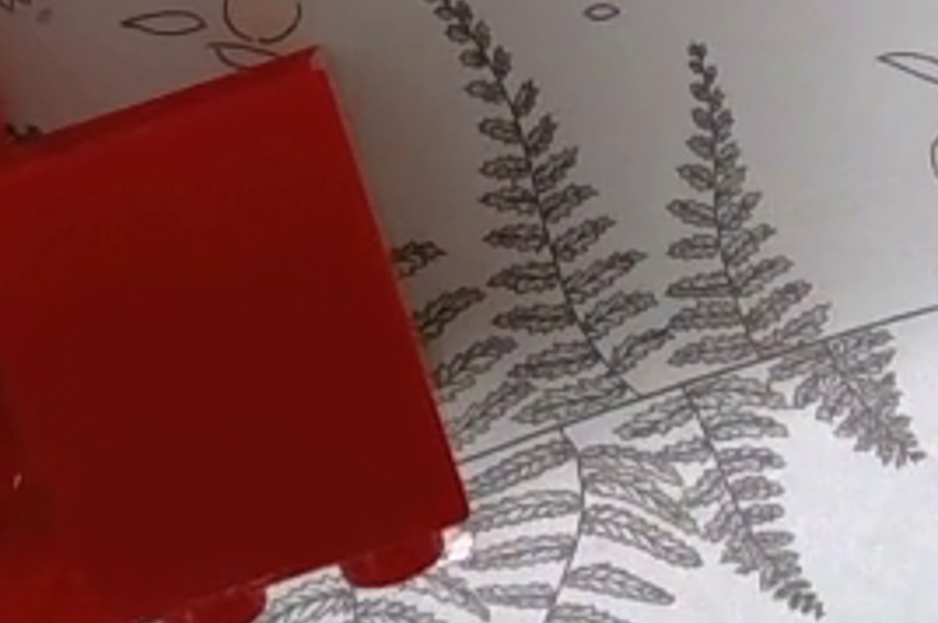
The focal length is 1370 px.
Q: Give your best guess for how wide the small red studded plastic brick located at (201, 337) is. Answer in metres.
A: The true width of the small red studded plastic brick located at (201, 337) is 0.032 m.
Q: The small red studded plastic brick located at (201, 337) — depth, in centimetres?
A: The camera is separated from the small red studded plastic brick located at (201, 337) by 10.6 cm.
